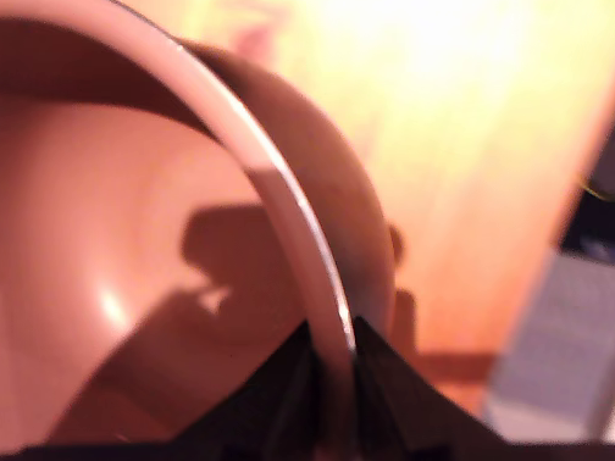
The image puts point (280, 211) at a depth of 10cm.
Point (40, 303) is at a depth of 21cm.
Of point (309, 407) and point (481, 435), the one with the larger depth is point (309, 407).
Judging by eye, point (311, 277) is 10cm from the camera.
The depth of point (75, 240) is 21cm.
As the crow flies, point (75, 240) to point (280, 211) is 14cm.
